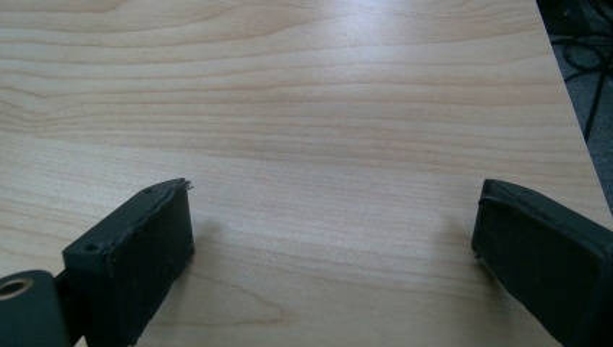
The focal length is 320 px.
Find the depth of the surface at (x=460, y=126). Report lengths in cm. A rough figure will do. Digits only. 12
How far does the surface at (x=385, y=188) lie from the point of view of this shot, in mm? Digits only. 107
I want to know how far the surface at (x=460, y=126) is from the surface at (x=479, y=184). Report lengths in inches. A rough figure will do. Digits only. 1
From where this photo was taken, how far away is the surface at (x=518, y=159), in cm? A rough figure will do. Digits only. 11
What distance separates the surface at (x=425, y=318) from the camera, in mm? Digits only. 88
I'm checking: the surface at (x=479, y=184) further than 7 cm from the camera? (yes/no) Yes.
